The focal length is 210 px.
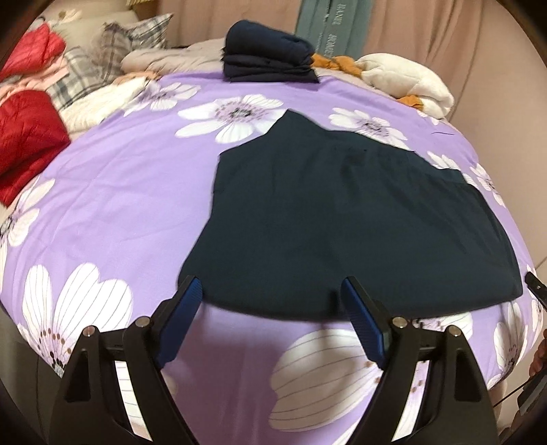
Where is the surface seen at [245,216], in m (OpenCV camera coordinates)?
(-0.023, -0.005, 0.174)

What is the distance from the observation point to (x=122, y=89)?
1.205 ft

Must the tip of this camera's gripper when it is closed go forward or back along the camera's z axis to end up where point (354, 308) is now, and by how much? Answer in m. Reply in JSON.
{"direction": "back", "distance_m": 0.036}

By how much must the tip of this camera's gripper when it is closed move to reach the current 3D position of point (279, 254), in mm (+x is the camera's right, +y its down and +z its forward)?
(5, -11, 28)

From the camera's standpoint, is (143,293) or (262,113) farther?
(262,113)

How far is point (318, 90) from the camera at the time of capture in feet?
1.93

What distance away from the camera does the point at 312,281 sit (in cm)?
14.8

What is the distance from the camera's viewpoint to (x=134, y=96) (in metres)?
0.38

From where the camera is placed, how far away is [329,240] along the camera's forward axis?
0.567 ft

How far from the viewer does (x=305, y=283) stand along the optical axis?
0.15 metres

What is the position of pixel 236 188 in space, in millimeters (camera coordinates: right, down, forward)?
(-35, -32, 192)

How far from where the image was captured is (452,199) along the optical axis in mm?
265

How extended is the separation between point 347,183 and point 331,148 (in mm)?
81

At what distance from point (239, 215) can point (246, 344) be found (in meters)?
0.10

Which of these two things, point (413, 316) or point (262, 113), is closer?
point (413, 316)

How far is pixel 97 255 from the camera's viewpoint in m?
0.15

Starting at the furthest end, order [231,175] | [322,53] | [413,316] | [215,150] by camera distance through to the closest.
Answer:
[322,53]
[215,150]
[231,175]
[413,316]

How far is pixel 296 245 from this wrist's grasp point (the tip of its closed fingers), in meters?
0.04

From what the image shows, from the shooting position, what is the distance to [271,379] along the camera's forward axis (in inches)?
4.50

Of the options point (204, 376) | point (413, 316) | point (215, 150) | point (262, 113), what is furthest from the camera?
point (262, 113)

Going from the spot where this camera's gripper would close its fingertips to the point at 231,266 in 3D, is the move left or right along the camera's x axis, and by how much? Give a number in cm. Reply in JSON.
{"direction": "left", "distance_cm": 3.0}

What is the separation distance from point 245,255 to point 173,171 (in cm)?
16.6

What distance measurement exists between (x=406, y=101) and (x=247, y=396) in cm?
98.6

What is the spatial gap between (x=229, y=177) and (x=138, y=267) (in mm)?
124

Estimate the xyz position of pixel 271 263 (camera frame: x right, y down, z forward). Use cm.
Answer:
(-0.1, 3.0, 15.3)

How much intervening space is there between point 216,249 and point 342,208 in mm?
125

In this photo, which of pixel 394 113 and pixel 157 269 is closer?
pixel 157 269
